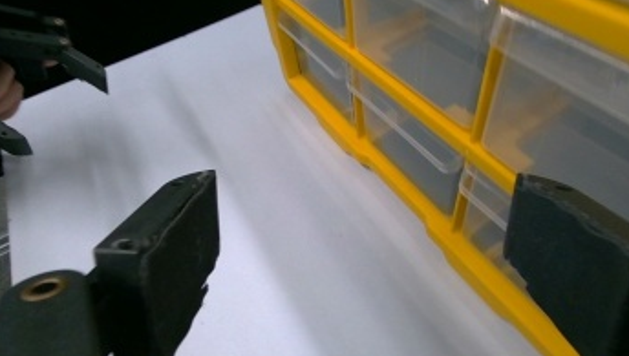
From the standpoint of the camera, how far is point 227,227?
35.3 cm

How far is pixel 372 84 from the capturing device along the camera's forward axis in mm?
285

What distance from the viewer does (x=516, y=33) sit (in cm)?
14.9

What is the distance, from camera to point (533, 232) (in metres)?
0.088

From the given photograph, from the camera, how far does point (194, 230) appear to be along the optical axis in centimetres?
8.3

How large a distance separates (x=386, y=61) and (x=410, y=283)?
0.534 feet

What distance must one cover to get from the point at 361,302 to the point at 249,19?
0.449 metres

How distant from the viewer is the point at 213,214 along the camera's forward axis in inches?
3.65

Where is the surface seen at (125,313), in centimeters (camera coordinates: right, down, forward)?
(-3.2, 2.3, 6.8)

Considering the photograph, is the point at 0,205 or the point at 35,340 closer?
the point at 35,340

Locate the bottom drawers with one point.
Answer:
[410,152]

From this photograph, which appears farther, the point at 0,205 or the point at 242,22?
the point at 0,205

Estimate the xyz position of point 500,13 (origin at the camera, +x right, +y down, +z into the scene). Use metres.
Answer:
(0.074, -0.065, 0.153)

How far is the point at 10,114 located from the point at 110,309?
0.377 meters

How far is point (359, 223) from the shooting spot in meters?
0.335

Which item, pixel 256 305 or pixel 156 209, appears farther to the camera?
pixel 256 305

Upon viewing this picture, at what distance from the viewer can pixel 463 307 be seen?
0.919ft

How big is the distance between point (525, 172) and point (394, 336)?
0.146 meters
